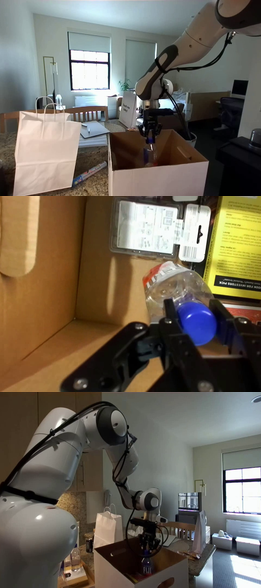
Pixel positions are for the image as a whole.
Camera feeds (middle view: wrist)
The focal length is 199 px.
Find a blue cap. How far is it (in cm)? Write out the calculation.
Pixel: (198, 325)
Opposite edges: (191, 302), (205, 343)
Span in the image = sqrt((205 - 191)**2 + (343 - 302)**2) = 43 px
Actual span ~ 3.4 cm
Depth = focal length * actual span / span in the image = 199 * 3.4 / 43 = 15.7 cm
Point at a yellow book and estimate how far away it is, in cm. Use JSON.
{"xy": [254, 244], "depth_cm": 34.9}
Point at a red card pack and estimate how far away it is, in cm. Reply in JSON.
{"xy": [250, 313], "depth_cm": 39.4}
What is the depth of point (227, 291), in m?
0.36
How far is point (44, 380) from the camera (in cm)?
20.6
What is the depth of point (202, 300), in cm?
18.5
